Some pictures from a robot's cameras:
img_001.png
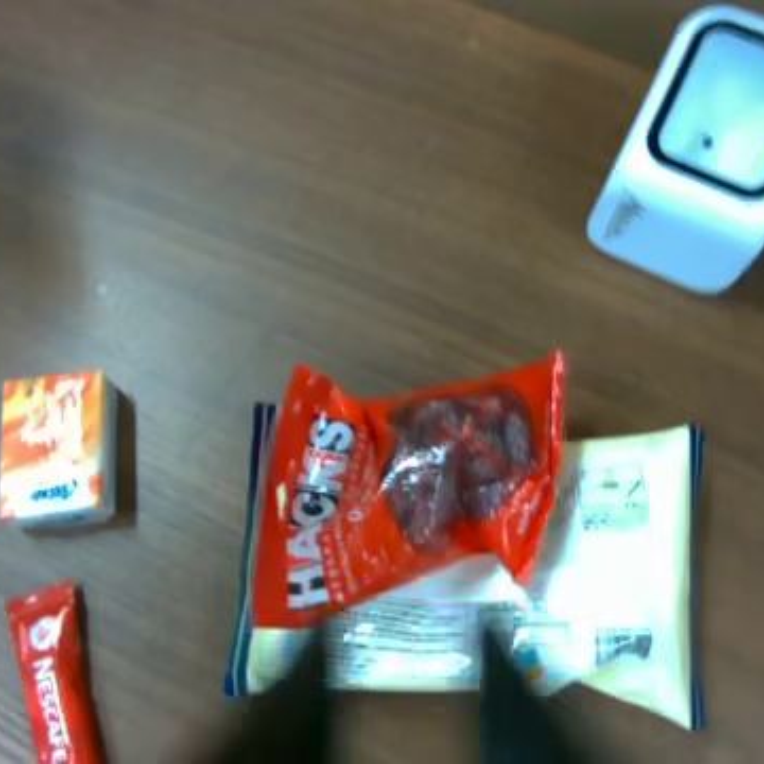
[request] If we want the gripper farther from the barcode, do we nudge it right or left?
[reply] Left.
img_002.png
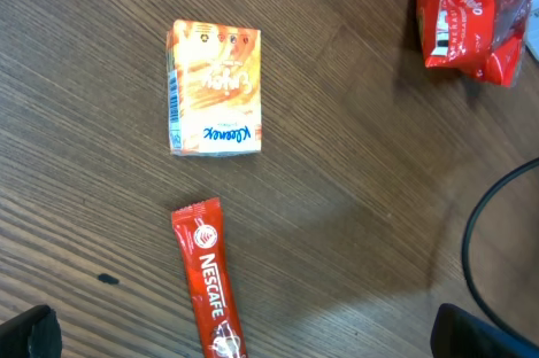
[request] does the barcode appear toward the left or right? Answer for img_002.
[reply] Left.
